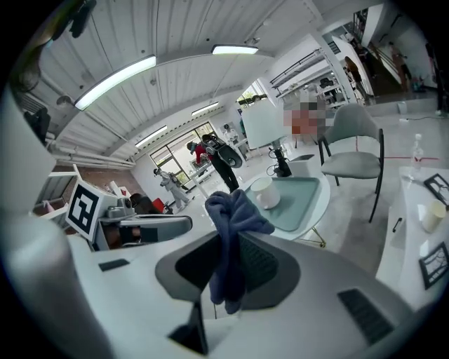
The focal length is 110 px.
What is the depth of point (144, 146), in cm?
378.2
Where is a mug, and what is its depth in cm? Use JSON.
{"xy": [263, 191], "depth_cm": 33.5}
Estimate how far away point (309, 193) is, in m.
0.308
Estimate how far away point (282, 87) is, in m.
2.650
